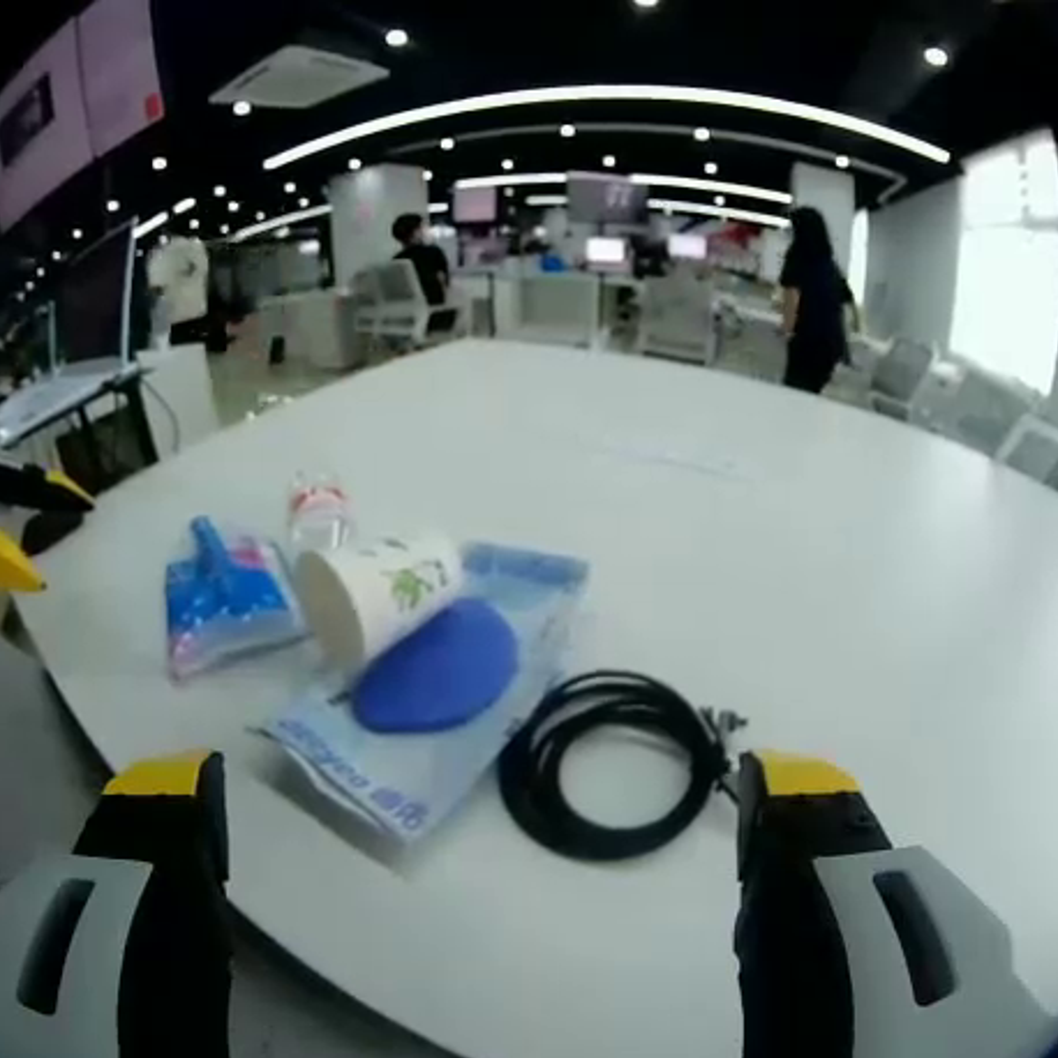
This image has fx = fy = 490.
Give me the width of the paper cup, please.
57 mm
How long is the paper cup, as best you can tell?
88 mm
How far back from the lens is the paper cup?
236 mm
